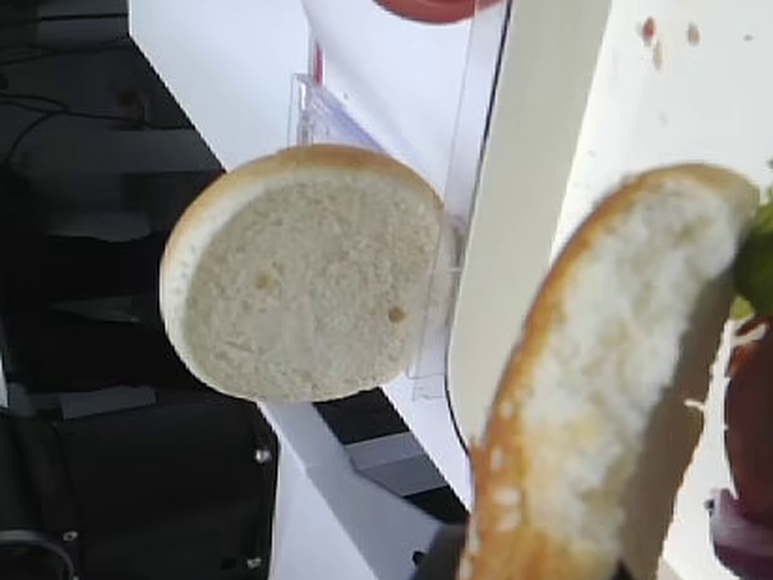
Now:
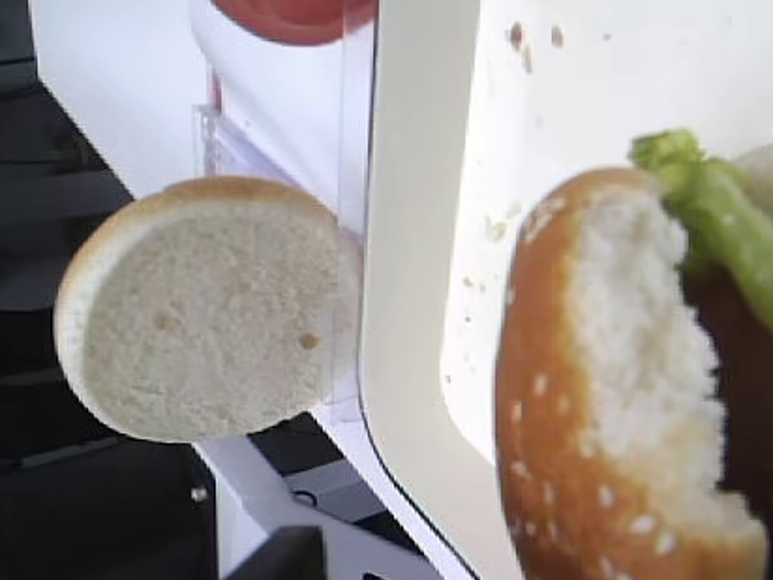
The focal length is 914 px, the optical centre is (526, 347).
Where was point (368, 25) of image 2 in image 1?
[499, 7]
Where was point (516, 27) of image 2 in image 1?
[649, 22]
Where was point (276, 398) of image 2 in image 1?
[359, 368]
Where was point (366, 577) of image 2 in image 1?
[416, 554]
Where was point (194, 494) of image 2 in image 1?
[257, 455]
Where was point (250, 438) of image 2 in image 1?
[316, 405]
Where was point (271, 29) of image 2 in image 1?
[402, 2]
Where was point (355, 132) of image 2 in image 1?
[474, 112]
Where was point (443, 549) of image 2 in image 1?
hidden
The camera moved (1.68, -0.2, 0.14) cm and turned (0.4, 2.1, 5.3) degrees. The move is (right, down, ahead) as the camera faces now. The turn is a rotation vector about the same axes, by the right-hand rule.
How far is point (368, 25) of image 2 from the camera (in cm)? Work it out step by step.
Same point in image 1: (499, 7)
Lens distortion: small
Without the rotation = (499, 7) rotated by (-0.4, -2.1, -5.3) degrees = (435, 19)
Shift in x = 435 − 368 = 67 px
Pixels from centre = 435 − 526 = -91 px
Depth = (focal length × move right − pixels from centre × move ahead) / shift = (914 × 1.68 − (-91) × 0.14) / 67 = (1535.52 − (-12.74)) / 67 = 1548.26 / 67 = 23.1 cm
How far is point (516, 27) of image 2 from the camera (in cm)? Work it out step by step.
Same point in image 1: (649, 22)
Lens distortion: small
Without the rotation = (649, 22) rotated by (-0.4, -2.1, -5.3) degrees = (585, 22)
Shift in x = 585 − 516 = 69 px
Pixels from centre = 585 − 526 = 59 px
Depth = (focal length × move right − pixels from centre × move ahead) / shift = (914 × 1.68 − 59 × 0.14) / 69 = (1535.52 − 8.26) / 69 = 1527.26 / 69 = 22.1 cm
